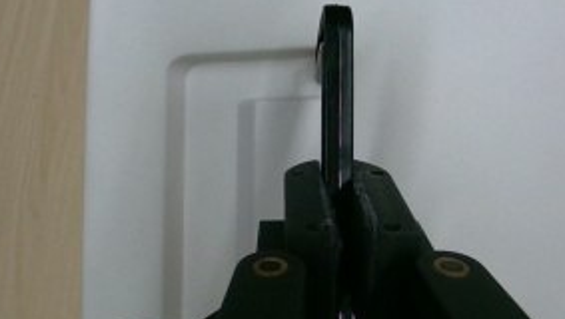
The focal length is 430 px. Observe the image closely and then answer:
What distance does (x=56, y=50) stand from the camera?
40.3 centimetres

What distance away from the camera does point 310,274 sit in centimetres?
8.0

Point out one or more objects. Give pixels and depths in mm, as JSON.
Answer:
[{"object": "handle", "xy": [336, 78], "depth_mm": 105}]

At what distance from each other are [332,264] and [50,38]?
16.33 inches

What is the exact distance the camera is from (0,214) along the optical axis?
40.0 cm

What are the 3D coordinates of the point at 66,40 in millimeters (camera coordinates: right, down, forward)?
(-196, -108, 401)

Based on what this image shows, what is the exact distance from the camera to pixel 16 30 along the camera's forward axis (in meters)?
0.413

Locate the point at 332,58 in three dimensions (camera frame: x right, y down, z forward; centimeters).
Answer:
(1.2, -2.4, 10.5)

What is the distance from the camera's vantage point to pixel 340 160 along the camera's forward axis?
10.6cm

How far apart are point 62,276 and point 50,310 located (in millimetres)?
32

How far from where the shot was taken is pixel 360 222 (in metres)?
0.088

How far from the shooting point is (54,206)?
0.389 m

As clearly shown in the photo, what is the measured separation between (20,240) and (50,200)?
46mm

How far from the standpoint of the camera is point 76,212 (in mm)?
383

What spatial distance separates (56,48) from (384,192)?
1.309ft
